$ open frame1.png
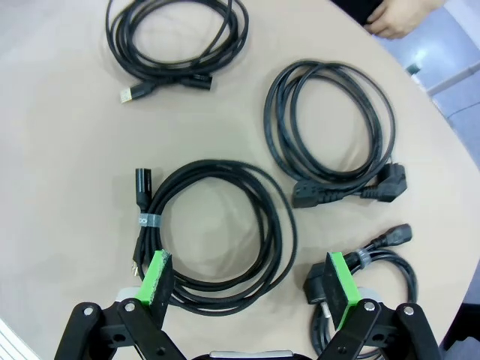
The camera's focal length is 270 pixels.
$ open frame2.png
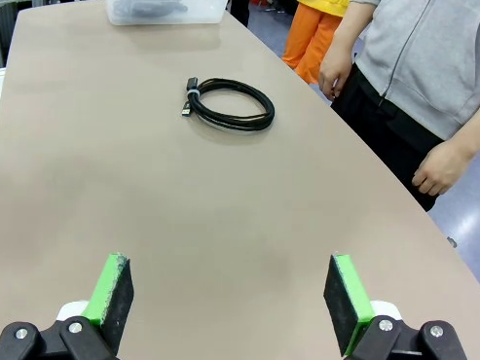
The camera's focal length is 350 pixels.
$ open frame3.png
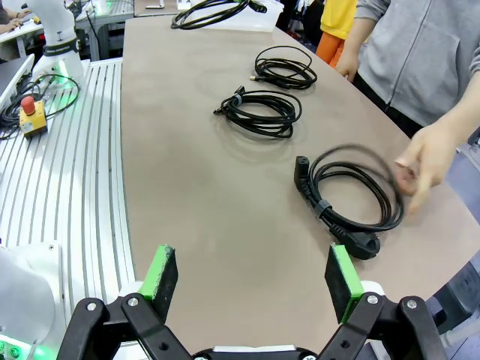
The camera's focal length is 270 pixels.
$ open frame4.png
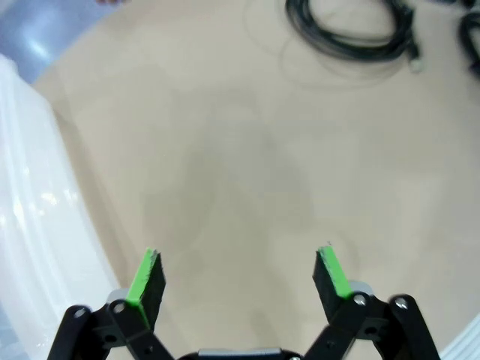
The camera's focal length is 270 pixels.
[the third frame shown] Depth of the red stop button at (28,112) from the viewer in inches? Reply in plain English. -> The range from the camera to the red stop button at (28,112) is 20.9 inches.
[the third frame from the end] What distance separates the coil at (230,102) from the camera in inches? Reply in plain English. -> The camera depth at the coil at (230,102) is 23.9 inches.
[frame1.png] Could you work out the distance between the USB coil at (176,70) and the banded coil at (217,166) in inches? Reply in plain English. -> Going straight from the USB coil at (176,70) to the banded coil at (217,166) covers 4.2 inches.
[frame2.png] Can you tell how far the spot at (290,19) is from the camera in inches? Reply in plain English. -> As far as I can tell, the spot at (290,19) is 142.4 inches from the camera.
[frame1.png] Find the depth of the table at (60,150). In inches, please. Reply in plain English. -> The camera sees the table at (60,150) at a depth of 9.2 inches.
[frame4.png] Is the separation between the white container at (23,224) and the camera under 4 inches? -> Nope.
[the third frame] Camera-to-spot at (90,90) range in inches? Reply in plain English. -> From the lens, the spot at (90,90) is about 29.6 inches away.
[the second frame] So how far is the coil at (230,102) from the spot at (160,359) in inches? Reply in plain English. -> The segment joining the coil at (230,102) and the spot at (160,359) has a length of 17.3 inches.
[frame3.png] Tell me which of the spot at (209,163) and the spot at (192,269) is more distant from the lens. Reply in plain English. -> Comparing how far the spot at (209,163) and the spot at (192,269) are from the camera, the farther is the spot at (209,163).
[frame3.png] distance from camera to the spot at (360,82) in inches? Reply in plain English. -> The distance between the lens and the spot at (360,82) is 29.1 inches.
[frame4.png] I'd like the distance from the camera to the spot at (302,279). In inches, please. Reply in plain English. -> The distance from the camera to the spot at (302,279) is 9.4 inches.
